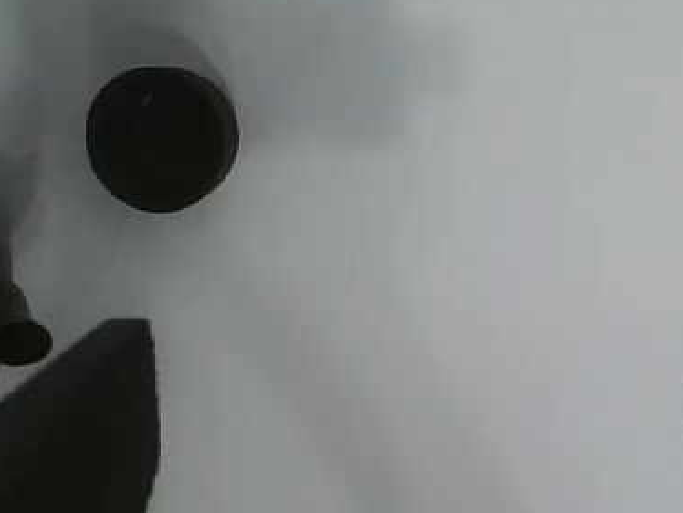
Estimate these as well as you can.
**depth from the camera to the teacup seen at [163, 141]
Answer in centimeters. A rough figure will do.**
The camera is 31 centimeters from the teacup seen at [163, 141].

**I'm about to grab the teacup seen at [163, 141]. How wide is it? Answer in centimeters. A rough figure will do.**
Around 5 centimeters across.

